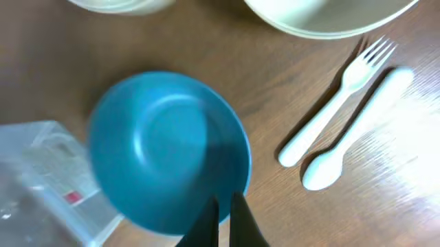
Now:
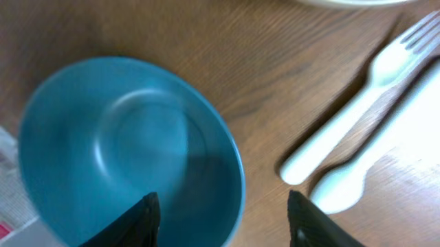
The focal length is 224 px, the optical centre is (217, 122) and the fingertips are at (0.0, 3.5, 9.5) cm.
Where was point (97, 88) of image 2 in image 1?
[141, 95]
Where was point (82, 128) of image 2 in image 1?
[127, 125]
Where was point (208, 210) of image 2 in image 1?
[222, 190]
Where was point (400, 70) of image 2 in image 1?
[363, 78]
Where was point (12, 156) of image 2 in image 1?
[72, 147]
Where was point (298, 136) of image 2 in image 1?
[291, 129]
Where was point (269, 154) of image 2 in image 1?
[269, 144]
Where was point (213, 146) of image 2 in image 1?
[227, 137]
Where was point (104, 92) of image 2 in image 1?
[146, 100]
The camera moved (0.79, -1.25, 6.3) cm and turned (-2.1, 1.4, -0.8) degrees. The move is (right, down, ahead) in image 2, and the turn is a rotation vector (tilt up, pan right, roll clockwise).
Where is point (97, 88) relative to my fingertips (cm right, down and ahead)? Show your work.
Match in image 1: (141, 95)
Lens distortion: small
Corrected for the turn = (141, 95) rotated by (2.1, -1.4, 0.8) degrees = (135, 85)
Parallax in x = 135 - 97 = 38 px
Pixels from centre = 135 - 217 = -82 px
Depth = (focal length * move right - pixels from centre * move ahead) / parallax = (224 * 0.79 - (-82) * 6.3) / 38 = (176.96 - (-516.6)) / 38 = 693.56 / 38 = 18.3 cm
Right of the camera = (x - centre x) * depth / focal length = (97 - 217) * 18.3 / 224 = -9.8 cm
Down from the camera = (y - centre y) * depth / focal length = (88 - 122) * 18.3 / 224 = -2.8 cm
From the fingertips = (right, down, depth) - fingertips = (-9.8, -2.8, 18.3) - (0.0, 3.5, 9.5) = (-9.8, -6.3, 8.8) cm
Is that point where the fingertips would close? no
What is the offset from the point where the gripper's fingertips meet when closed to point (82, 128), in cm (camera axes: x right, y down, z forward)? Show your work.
Match in image 1: (127, 125)
Lens distortion: small
Corrected for the turn = (127, 125) rotated by (2.1, -1.4, 0.8) degrees = (121, 115)
Parallax in x = 121 - 82 = 39 px
Pixels from centre = 121 - 217 = -96 px
Depth = (focal length * move right - pixels from centre * move ahead) / parallax = (224 * 0.79 - (-96) * 6.3) / 39 = (176.96 - (-604.8)) / 39 = 781.76 / 39 = 20.0 cm
Right of the camera ~ -12.2 cm
Down from the camera ~ 0.5 cm
From the fingertips = (right, down, depth) - fingertips = (-12.2, 0.5, 20.0) - (0.0, 3.5, 9.5) = (-12.2, -3.0, 10.5) cm
Is that point where the fingertips would close? no
